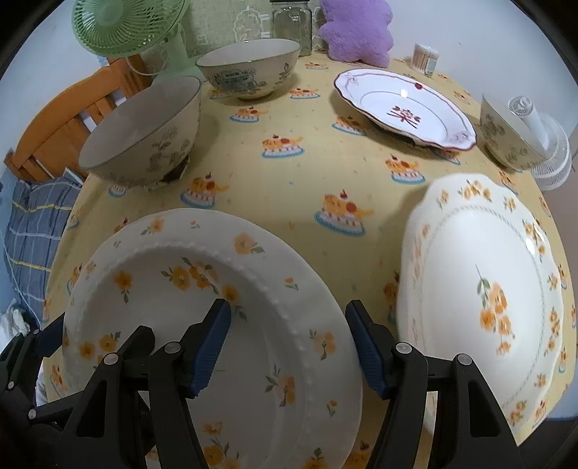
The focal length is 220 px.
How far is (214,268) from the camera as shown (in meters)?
0.116

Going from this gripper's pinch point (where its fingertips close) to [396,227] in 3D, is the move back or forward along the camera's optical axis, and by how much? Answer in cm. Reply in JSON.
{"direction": "forward", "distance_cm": 2.3}

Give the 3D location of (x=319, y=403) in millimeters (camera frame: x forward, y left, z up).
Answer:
(78, -14, -68)

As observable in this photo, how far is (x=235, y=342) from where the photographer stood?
11.7 centimetres

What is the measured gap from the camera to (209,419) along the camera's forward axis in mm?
99

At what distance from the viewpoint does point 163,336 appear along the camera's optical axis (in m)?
0.121

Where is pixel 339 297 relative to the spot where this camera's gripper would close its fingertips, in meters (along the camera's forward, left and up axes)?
(0.005, -0.031, 0.005)

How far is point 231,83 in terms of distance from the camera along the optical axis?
7.20 inches

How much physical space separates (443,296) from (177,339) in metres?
0.177

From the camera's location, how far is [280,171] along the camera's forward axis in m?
0.178

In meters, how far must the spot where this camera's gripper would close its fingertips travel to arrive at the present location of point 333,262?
0.042

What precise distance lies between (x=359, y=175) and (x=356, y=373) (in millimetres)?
150

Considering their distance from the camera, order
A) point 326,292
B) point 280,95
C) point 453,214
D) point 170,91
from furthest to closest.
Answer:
1. point 280,95
2. point 170,91
3. point 453,214
4. point 326,292

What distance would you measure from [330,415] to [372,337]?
40mm

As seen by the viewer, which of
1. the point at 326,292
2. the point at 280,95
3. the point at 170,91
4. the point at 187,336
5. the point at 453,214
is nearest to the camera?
the point at 187,336

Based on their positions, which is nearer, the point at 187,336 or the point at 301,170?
the point at 187,336

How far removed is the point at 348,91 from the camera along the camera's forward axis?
0.190 m

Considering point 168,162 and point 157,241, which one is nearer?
point 157,241

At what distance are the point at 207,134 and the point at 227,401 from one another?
24.4 centimetres

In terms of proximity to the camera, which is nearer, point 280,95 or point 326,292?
point 326,292

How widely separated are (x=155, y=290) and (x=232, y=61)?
11.50 inches

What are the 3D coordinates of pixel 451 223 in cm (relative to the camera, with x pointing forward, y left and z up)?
(13.4, -12.4, 1.8)

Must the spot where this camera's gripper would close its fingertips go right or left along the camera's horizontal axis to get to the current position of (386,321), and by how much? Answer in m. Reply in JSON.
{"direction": "right", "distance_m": 0.061}

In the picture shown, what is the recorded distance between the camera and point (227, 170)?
182 mm

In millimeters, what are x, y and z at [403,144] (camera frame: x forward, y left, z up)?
(190, -120, 106)

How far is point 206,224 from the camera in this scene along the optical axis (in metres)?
0.120

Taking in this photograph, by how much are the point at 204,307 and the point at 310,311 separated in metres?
0.067
